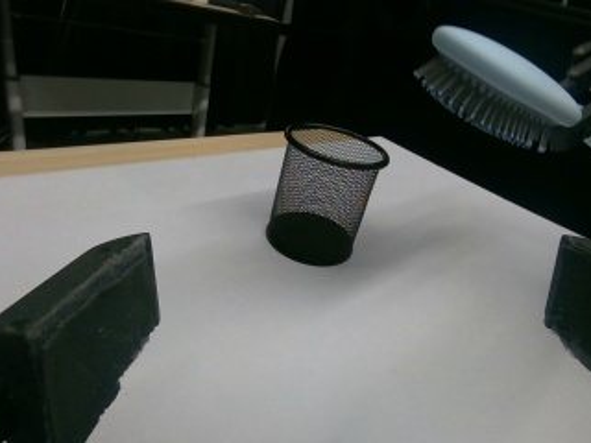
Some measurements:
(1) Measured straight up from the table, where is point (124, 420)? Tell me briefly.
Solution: It's 0.0 cm up.
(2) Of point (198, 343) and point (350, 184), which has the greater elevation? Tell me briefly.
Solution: It's point (350, 184).
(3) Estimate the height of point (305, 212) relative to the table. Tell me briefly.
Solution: It's 4.7 cm up.
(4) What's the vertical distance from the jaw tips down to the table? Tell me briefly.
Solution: The tips are 14.5 cm up.
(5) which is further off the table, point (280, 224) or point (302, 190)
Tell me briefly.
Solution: Point (302, 190) is higher.
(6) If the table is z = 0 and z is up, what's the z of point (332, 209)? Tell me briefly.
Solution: It's 5.7 cm up.
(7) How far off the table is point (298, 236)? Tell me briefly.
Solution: Its height is 2.4 cm.
